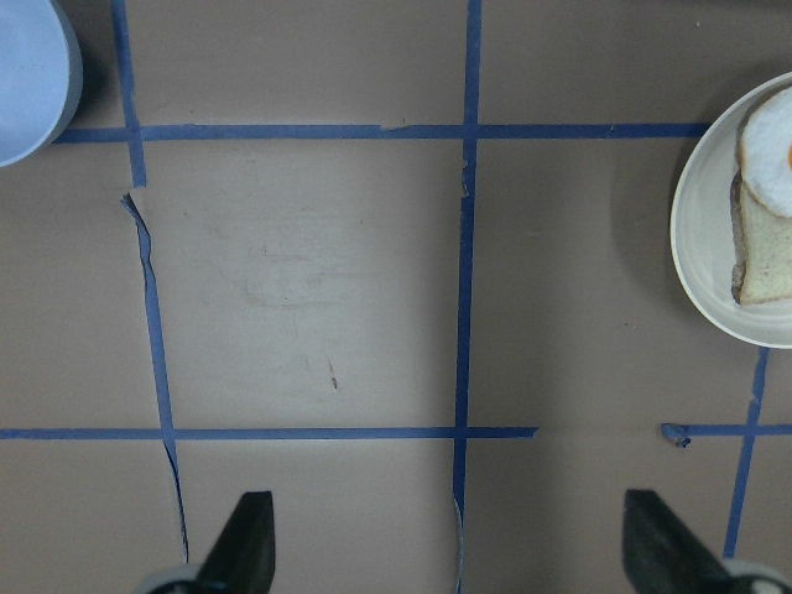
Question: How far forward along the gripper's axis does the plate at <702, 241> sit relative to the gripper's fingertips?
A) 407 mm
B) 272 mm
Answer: B

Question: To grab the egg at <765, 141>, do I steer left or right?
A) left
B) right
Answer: B

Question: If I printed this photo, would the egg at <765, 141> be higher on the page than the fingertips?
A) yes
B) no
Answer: A

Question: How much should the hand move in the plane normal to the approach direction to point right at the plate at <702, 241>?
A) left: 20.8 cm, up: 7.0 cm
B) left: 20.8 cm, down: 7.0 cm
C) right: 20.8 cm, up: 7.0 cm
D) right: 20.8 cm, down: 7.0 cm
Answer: C

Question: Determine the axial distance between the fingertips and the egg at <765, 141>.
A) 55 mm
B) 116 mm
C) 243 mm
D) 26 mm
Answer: C

